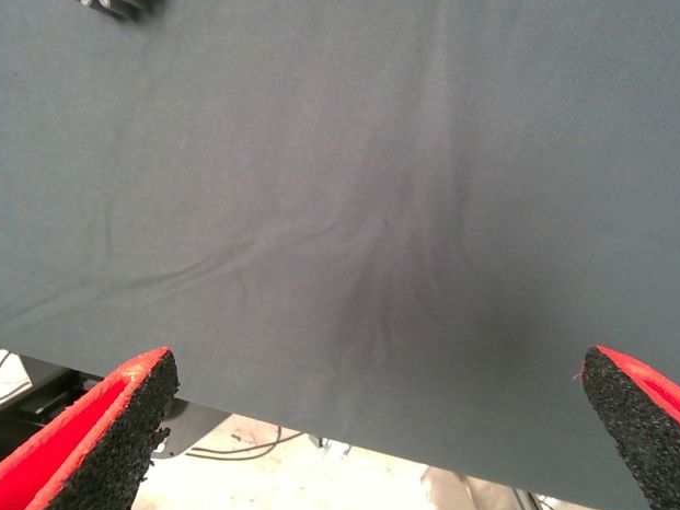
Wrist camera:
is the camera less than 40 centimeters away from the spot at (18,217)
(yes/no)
yes
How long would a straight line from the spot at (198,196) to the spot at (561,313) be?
~21.4 centimeters
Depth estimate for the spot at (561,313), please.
~24.2 centimeters
